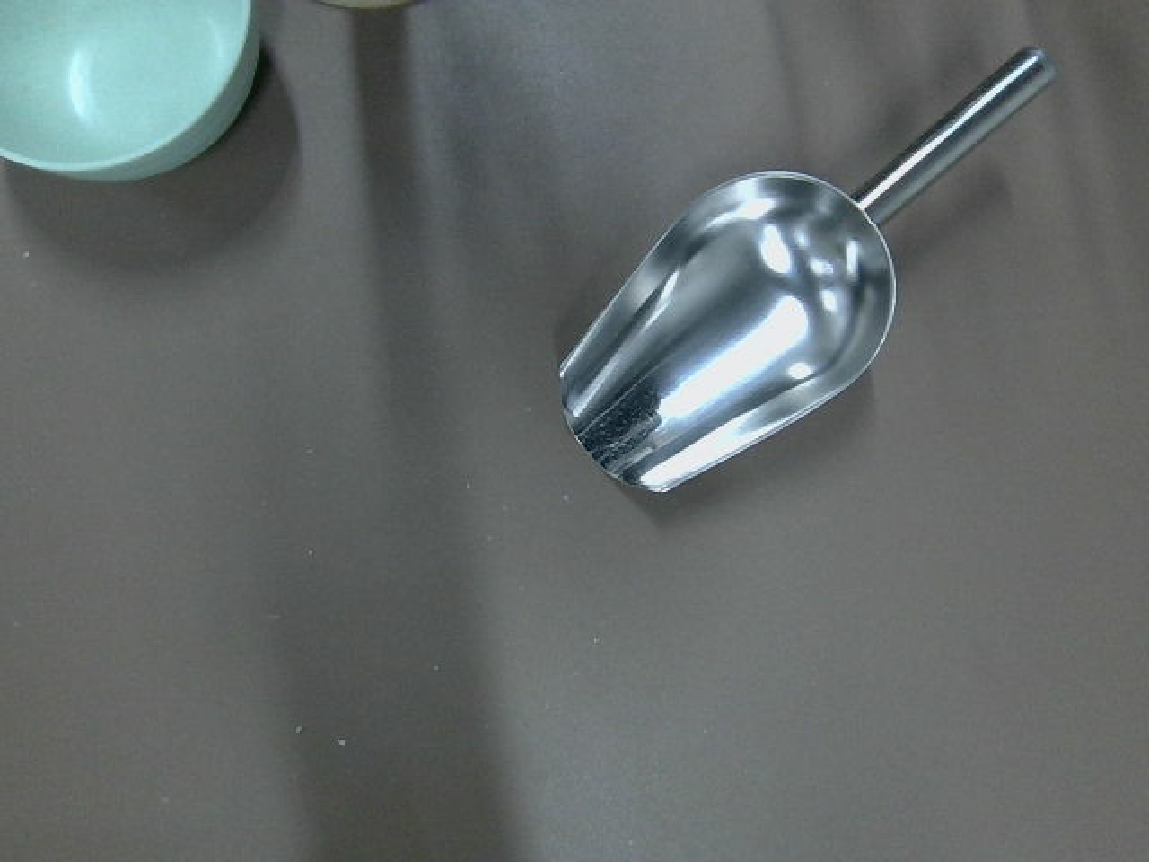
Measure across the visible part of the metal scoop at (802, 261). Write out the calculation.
Physical size ≈ 21.8 cm
Edge pixels: (600, 465), (983, 81)
Apparent size = sqrt((983 - 600)^2 + (465 - 81)^2) = 542 px
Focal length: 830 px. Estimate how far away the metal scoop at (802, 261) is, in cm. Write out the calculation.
Distance from the camera = focal length * physical size / apparent size = 830 * 21.8 / 542 = 33.4 cm
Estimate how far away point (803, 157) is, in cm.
37.5
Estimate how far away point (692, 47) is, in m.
0.379
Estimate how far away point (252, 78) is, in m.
0.365
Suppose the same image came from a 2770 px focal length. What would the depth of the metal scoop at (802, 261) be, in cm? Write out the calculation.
Distance from the camera = focal length * physical size / apparent size = 2770 * 21.8 / 542 = 111.4 cm
